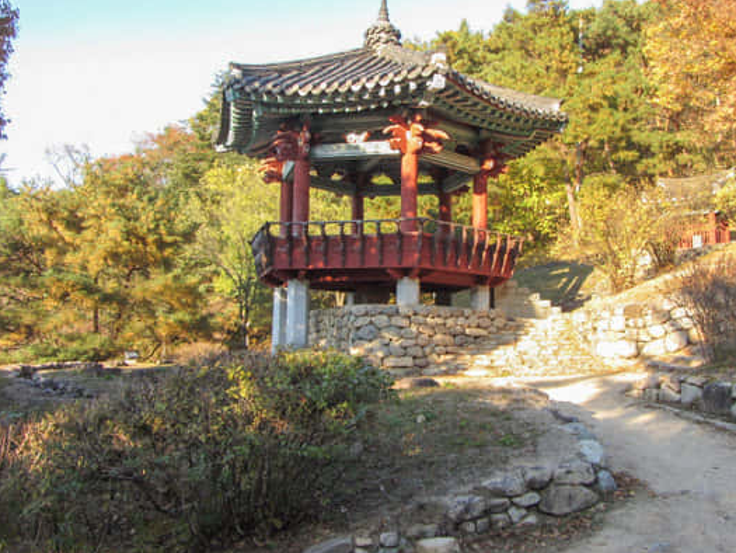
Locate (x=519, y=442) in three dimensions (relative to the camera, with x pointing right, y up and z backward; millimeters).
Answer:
(1515, -1655, -5766)

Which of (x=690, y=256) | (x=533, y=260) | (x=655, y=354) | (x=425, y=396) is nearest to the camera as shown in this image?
(x=425, y=396)

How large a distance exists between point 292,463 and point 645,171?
27.9 m

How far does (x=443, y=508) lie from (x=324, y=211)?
699 inches

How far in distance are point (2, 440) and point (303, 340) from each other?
7.09m

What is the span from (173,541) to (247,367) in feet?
4.75

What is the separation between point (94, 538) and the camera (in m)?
4.79

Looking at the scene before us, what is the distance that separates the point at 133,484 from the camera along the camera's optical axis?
4.55 metres

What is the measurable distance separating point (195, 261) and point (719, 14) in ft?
61.6

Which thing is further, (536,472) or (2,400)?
(2,400)

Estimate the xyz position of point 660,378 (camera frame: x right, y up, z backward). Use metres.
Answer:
(4.22, -1.46, -8.19)

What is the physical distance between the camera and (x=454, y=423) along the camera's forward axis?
21.0 feet

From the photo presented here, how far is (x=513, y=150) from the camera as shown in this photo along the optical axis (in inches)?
550

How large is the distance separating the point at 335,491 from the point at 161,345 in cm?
1755

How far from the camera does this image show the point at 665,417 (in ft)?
24.0

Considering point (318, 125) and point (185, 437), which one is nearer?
point (185, 437)

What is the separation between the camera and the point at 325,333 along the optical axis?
1324 cm

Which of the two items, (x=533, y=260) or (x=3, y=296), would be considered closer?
(x=3, y=296)

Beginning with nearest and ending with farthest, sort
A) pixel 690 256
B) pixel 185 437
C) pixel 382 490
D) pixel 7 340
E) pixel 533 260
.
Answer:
pixel 185 437, pixel 382 490, pixel 690 256, pixel 7 340, pixel 533 260

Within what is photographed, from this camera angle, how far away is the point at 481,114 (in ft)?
38.5

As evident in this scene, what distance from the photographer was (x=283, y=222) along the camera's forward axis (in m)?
12.4

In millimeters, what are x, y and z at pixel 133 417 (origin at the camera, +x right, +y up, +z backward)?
(-1814, -1090, -4592)

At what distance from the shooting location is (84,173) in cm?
2164
